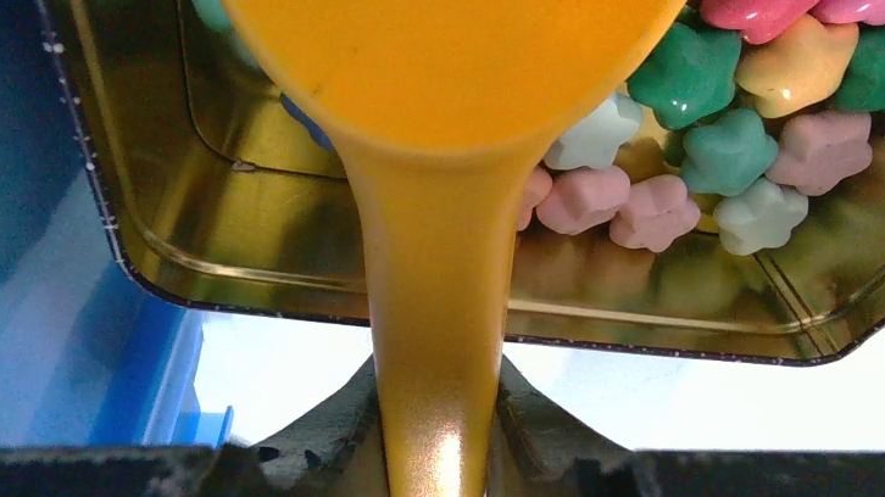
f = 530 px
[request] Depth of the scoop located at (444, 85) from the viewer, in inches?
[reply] 2.3 in
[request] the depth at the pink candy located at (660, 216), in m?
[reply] 0.141 m
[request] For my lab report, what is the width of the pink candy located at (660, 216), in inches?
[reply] 0.9 in
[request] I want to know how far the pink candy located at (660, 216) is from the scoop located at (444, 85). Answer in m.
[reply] 0.102 m
